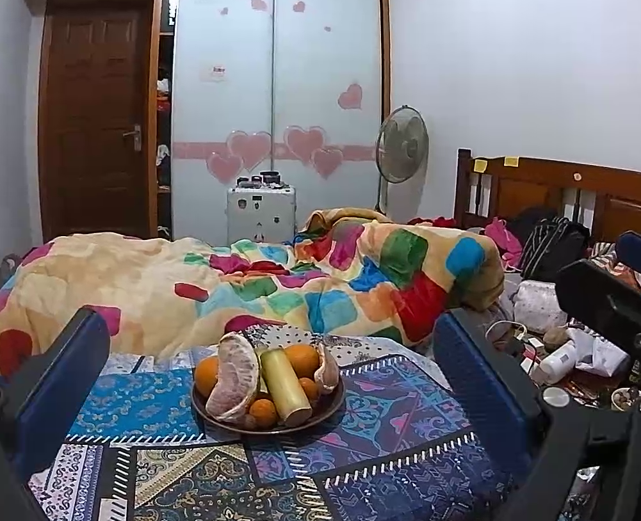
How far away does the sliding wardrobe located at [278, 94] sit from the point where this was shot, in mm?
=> 2214 millimeters, roughly.
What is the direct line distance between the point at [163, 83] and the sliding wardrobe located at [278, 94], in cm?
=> That's roughly 70.6 centimeters.
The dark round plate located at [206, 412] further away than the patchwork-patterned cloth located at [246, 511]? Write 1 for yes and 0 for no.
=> 1
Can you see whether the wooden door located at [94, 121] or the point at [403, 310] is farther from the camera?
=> The wooden door located at [94, 121] lies farther out.
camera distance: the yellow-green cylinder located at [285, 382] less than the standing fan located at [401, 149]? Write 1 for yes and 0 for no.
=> 1
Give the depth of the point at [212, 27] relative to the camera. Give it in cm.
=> Roughly 196.1 centimeters from the viewpoint.
